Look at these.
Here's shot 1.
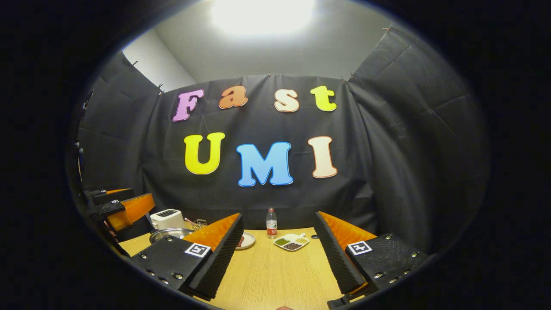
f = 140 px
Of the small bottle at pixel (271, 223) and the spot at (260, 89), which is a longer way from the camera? The spot at (260, 89) is farther.
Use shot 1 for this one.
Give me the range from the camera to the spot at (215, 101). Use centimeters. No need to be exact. Depth: 96 centimetres.
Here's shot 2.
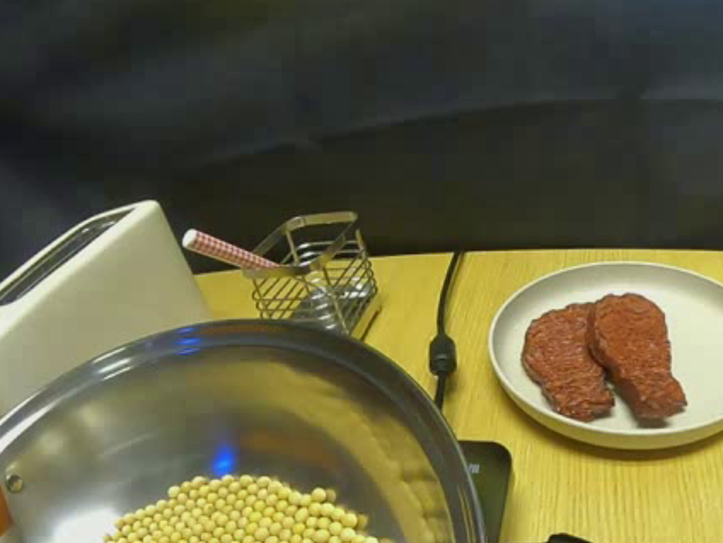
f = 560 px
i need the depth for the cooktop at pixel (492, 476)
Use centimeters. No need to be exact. Roughly 25 centimetres.
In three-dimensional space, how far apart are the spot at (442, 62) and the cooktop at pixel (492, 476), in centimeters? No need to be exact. About 42 centimetres.
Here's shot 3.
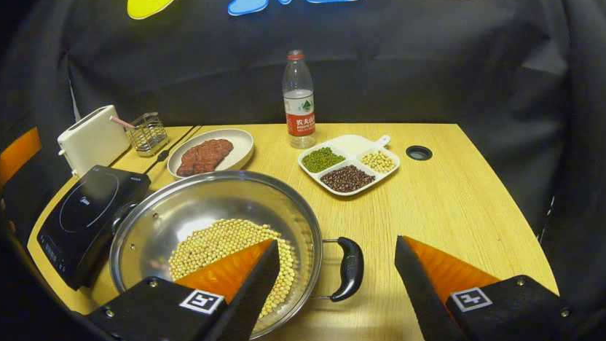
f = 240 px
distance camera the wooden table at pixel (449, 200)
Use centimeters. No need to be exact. 31 centimetres or so.
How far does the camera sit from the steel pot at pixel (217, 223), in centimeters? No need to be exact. 32 centimetres.
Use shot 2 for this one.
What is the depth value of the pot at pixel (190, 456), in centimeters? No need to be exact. 25 centimetres, roughly.
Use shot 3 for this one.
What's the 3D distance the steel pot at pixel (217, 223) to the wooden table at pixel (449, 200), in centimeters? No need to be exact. I'd say 35 centimetres.
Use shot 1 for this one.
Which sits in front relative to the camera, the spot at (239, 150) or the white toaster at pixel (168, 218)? The white toaster at pixel (168, 218) is closer.
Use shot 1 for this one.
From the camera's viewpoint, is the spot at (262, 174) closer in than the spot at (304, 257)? Nope
